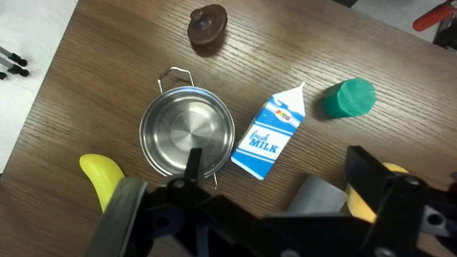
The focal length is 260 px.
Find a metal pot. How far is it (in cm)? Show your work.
Position in the image: (186, 120)
Edge pixels: (169, 175), (205, 89)
Apparent size = √((205 - 169)² + (175 - 89)²) = 93 px
True size ≈ 10.1 cm
Distance from the camera = focal length · true size / apparent size = 260 · 10.1 / 93 = 28.2 cm
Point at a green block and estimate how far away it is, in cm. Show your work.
Position in the image: (350, 96)
Edge pixels: (323, 104), (374, 92)
Apparent size = √((374 - 323)² + (104 - 92)²) = 52 px
True size ≈ 5.3 cm
Distance from the camera = focal length · true size / apparent size = 260 · 5.3 / 52 = 26.5 cm
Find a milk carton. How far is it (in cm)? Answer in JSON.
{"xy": [278, 119], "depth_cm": 25.4}
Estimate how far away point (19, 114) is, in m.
1.027
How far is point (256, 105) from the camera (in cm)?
30.8
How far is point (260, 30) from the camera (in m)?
0.307
